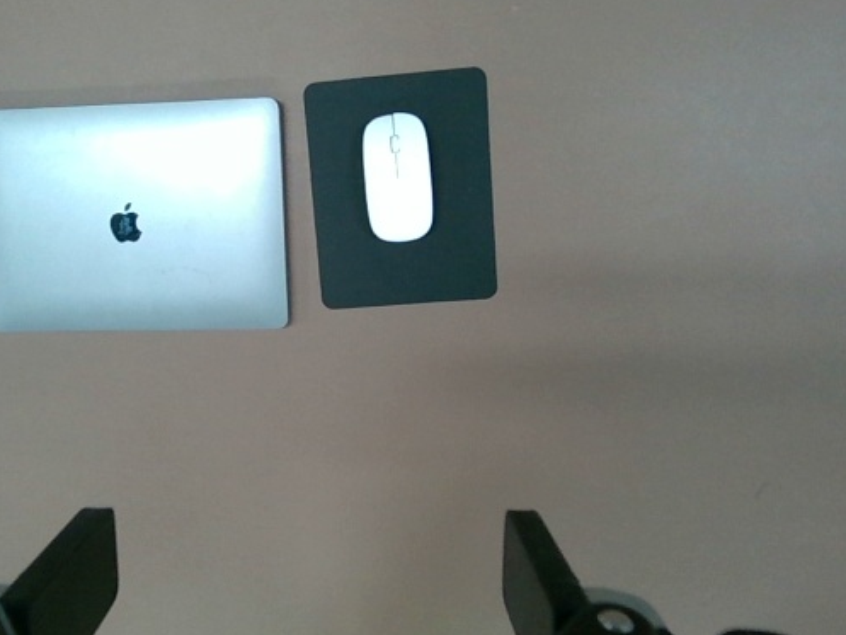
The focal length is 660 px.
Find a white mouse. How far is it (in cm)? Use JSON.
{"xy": [397, 142], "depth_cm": 58.3}
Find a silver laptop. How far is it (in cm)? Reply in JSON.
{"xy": [131, 215], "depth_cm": 62.0}
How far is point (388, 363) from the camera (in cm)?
63.4
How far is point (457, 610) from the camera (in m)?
0.67
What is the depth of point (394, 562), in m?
0.67
